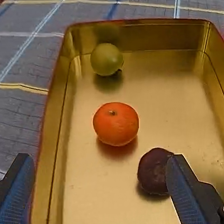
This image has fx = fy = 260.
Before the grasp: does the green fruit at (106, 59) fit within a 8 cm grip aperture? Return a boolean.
True

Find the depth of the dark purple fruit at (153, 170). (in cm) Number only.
18.8

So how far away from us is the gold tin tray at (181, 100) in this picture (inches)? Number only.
10.4

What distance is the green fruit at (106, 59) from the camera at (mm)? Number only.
279

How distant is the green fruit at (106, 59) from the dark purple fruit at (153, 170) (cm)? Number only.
13.6

